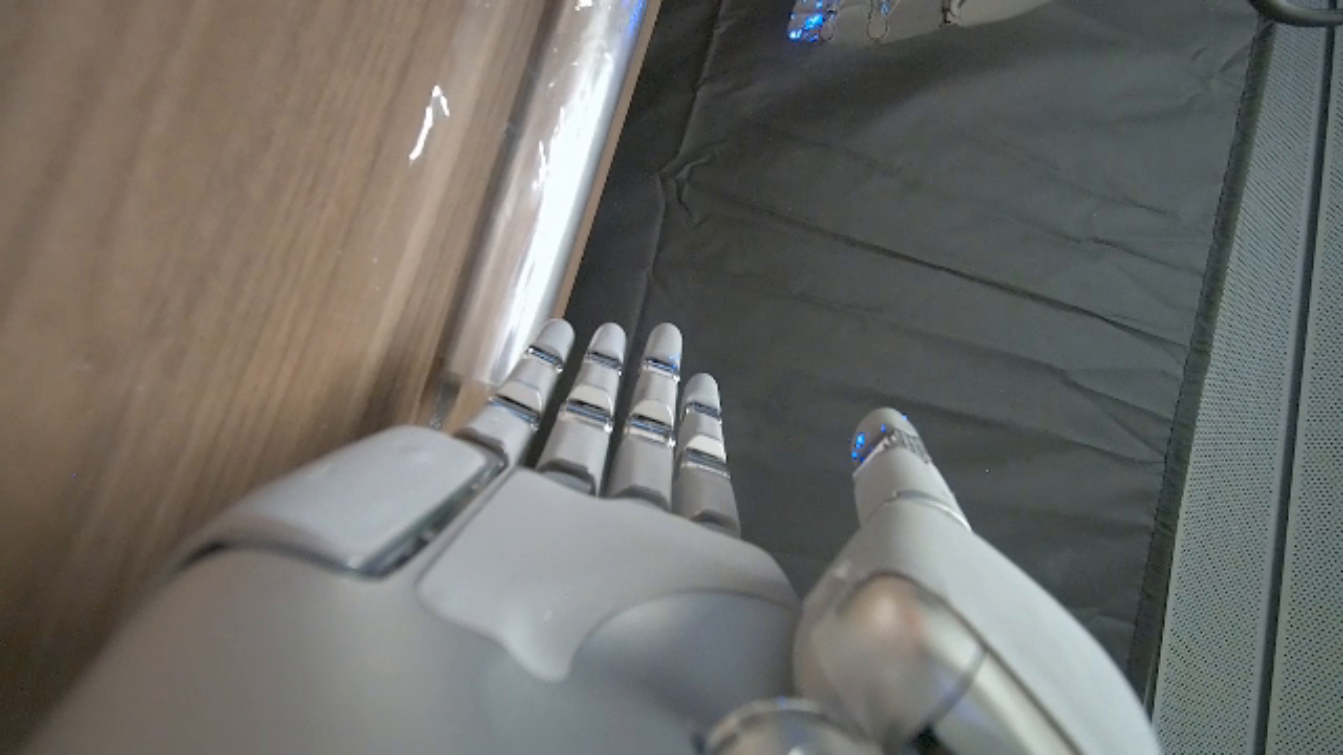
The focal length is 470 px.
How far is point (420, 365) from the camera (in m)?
0.226
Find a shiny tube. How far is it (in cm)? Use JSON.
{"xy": [584, 59], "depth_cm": 25.0}
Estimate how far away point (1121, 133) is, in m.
0.658
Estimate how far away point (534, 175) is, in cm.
24.2
